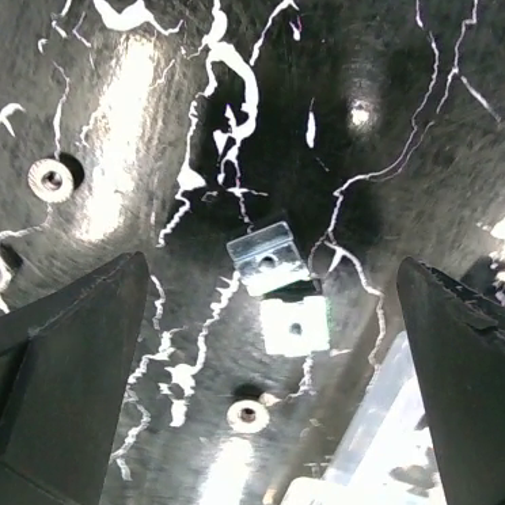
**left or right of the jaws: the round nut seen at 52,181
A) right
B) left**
B)

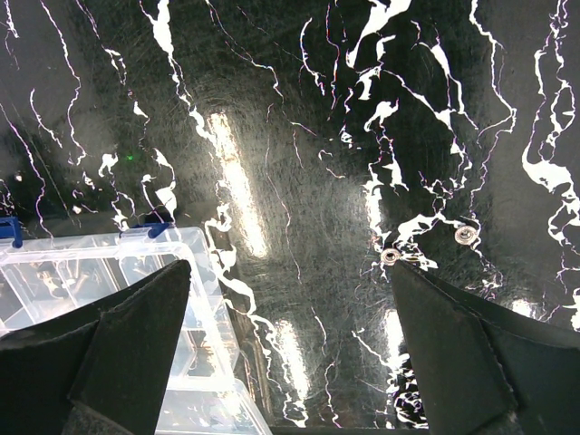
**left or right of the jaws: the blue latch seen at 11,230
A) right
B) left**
B)

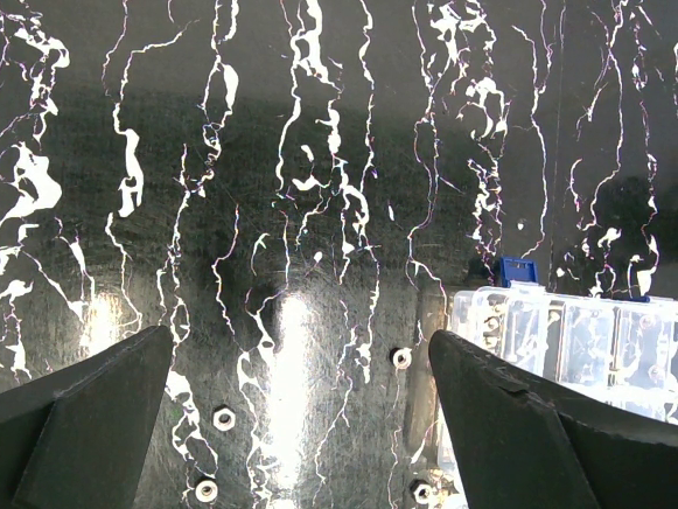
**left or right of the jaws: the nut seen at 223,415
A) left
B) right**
A)

